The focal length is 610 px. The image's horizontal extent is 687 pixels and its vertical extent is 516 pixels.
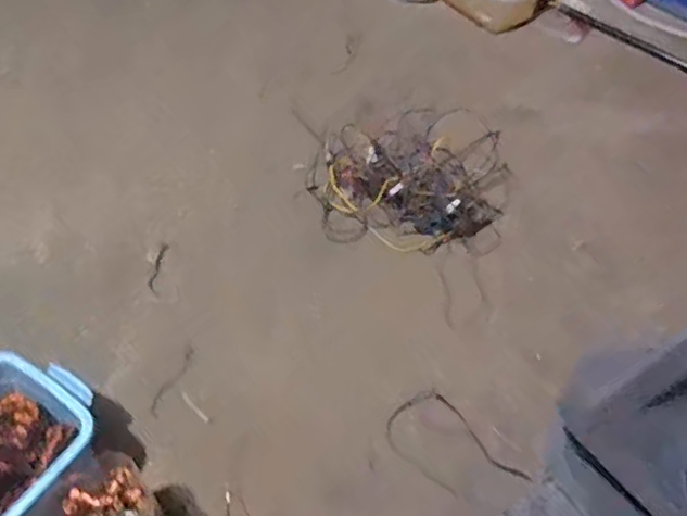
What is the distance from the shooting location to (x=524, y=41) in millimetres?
1551

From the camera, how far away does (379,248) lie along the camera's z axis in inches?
43.31

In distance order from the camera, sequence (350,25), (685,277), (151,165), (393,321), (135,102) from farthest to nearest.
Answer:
(350,25) → (135,102) → (151,165) → (685,277) → (393,321)

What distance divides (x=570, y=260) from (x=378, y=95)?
0.72m

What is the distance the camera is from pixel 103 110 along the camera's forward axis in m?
1.42

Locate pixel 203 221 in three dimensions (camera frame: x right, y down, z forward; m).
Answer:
(-0.267, -0.070, 1.150)

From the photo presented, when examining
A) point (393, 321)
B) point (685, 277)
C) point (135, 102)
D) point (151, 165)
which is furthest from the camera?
point (135, 102)

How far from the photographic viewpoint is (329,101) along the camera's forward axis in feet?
5.28

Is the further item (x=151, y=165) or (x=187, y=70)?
(x=187, y=70)

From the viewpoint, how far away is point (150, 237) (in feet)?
3.69

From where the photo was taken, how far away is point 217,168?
4.162 feet

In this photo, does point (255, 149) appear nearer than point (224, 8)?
Yes

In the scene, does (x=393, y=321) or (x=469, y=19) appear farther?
(x=469, y=19)

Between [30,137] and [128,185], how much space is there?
0.28m

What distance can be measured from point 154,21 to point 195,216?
712mm

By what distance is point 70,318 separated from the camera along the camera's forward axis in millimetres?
995

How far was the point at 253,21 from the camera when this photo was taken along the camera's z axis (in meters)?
1.63

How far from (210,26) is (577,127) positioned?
971 millimetres

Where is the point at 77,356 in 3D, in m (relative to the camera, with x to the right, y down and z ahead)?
(-0.423, 0.157, 0.951)

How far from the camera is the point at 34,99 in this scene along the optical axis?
1.38 m

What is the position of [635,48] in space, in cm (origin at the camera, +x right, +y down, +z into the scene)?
(74.9, -53.7, 158.1)

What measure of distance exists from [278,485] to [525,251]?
627mm

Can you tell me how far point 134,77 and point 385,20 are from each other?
2.189 feet
